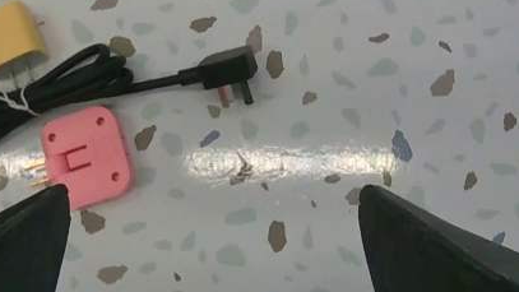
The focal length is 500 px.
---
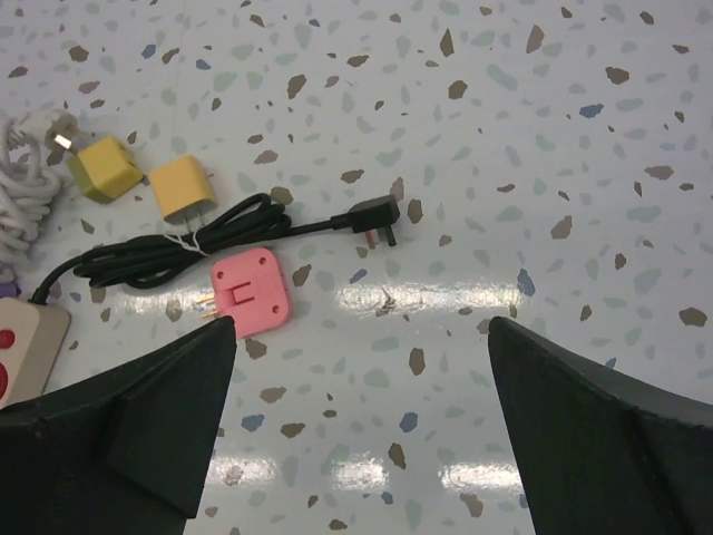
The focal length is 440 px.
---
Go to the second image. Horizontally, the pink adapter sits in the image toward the left.
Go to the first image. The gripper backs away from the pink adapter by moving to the right.
